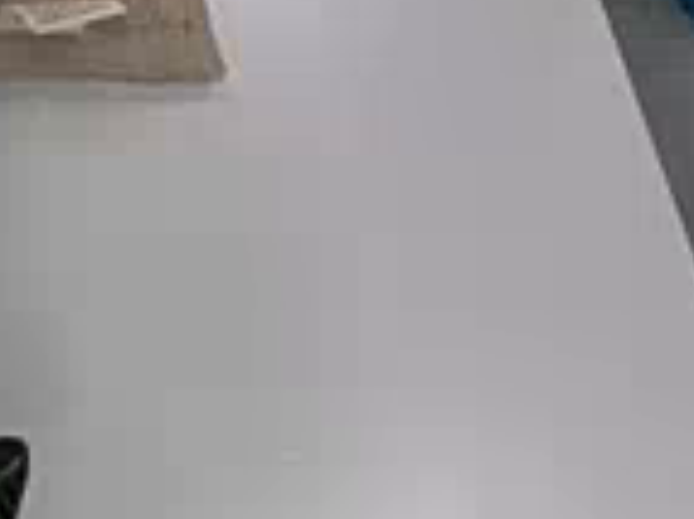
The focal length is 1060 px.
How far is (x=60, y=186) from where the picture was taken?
0.959 feet

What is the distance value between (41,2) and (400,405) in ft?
0.525

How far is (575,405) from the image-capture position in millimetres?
370

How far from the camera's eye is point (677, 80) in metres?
1.928

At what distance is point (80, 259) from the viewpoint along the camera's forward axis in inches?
11.36

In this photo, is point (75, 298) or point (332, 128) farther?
point (332, 128)

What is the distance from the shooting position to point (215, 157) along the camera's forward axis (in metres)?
0.323

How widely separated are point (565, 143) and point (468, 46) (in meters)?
0.056

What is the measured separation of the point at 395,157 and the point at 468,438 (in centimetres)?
9.8

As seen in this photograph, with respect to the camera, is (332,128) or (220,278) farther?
(332,128)

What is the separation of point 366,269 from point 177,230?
0.213ft

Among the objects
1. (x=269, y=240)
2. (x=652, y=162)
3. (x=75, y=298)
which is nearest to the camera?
(x=75, y=298)

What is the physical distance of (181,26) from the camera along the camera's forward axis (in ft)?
1.076

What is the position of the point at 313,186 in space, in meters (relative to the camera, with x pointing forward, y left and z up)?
(0.339, 0.010, 0.024)

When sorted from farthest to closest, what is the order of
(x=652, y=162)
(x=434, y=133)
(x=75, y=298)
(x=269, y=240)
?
(x=652, y=162) → (x=434, y=133) → (x=269, y=240) → (x=75, y=298)

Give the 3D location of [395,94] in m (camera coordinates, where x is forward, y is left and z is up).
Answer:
(0.372, -0.018, 0.059)

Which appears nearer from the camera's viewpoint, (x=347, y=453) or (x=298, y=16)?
(x=347, y=453)

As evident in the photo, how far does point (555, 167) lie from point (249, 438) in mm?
175

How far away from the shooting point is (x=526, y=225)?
0.387 m

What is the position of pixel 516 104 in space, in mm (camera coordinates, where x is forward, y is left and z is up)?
(407, -67, 61)

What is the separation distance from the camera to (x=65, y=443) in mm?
271

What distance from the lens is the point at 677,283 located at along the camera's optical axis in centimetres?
42.3

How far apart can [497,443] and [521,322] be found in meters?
0.046
